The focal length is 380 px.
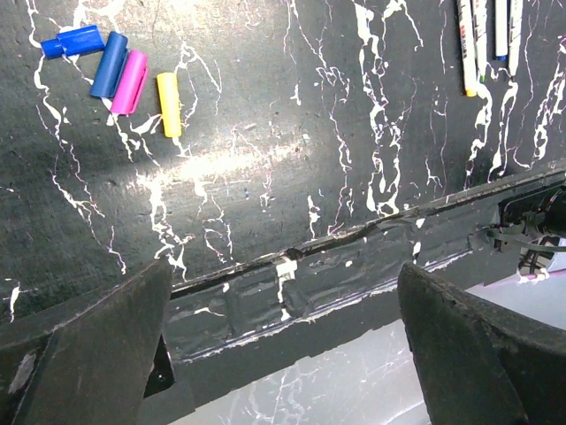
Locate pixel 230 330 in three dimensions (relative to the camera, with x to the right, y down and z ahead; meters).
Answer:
(-0.048, 0.109, 0.353)

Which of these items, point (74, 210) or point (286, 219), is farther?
point (286, 219)

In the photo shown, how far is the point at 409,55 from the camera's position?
1.127 feet

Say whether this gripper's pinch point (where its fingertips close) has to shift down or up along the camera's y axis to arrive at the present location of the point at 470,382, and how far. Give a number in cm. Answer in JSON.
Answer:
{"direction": "down", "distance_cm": 1.9}

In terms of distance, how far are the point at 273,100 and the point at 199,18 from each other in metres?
0.078

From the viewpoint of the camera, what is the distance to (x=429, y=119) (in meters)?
0.376

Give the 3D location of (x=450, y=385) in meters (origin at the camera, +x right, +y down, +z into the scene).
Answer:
(0.043, 0.044, 0.097)

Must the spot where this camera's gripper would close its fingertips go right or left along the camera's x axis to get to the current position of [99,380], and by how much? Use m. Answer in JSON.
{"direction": "left", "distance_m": 0.045}

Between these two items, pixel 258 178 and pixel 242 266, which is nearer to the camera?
pixel 258 178

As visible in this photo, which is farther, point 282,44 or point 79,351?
point 282,44

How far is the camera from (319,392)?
1.404ft

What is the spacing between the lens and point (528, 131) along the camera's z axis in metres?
0.443

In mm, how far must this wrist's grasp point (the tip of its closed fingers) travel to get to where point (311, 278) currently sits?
233

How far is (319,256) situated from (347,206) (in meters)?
0.055

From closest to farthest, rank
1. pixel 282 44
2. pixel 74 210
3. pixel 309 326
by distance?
pixel 74 210
pixel 282 44
pixel 309 326

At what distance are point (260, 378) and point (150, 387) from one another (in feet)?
0.351

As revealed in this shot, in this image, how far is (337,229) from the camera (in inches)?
14.45

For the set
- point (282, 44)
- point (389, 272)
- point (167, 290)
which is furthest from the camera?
point (389, 272)

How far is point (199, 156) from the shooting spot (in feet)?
0.956

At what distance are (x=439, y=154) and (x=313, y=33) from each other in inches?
7.32

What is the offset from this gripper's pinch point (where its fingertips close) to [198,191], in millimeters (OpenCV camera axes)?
(-66, -36, 150)

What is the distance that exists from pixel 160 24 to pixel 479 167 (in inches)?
14.01

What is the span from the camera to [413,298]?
0.413 ft

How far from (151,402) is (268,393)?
11.8 cm

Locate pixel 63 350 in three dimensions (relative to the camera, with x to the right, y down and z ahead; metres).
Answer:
(-0.045, 0.028, 0.078)

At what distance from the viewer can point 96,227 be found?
0.275 metres

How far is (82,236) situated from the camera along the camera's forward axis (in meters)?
0.273
